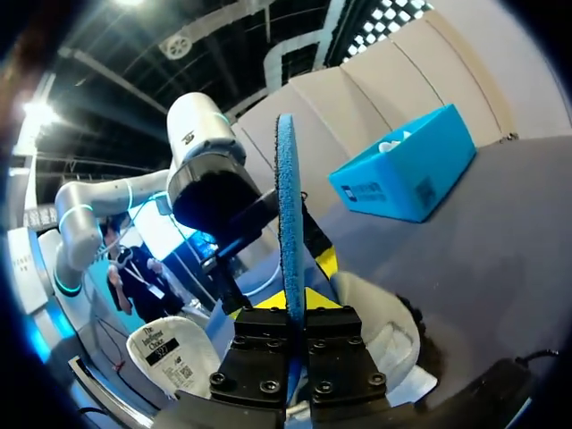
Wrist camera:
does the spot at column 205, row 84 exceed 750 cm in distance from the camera no
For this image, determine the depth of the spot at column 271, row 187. approx. 1.847 m
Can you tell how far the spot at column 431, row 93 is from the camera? approx. 1.367 m
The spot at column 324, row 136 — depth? approx. 1.641 m
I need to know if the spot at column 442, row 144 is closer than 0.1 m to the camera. no
